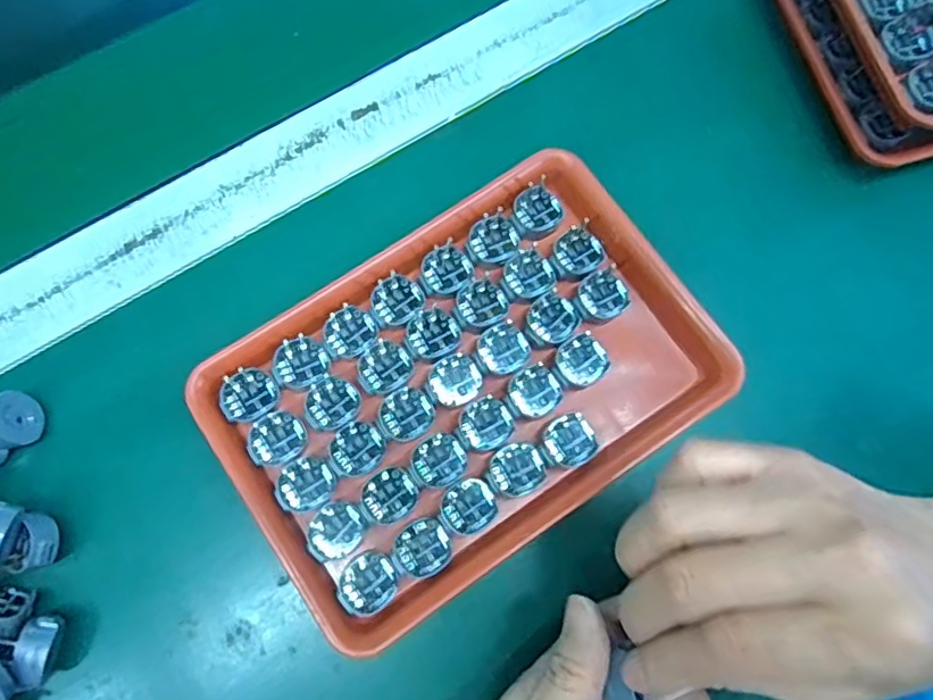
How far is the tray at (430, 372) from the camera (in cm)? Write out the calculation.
Edges: (256, 524), (649, 241)
Physical span: about 24.3 cm
Span in pixels = sqrt((649 - 256)^2 + (524 - 241)^2) = 484 px
Focal length: about 640 px
Depth = focal length * physical span / span in pixels = 640 * 24.3 / 484 = 32.1 cm
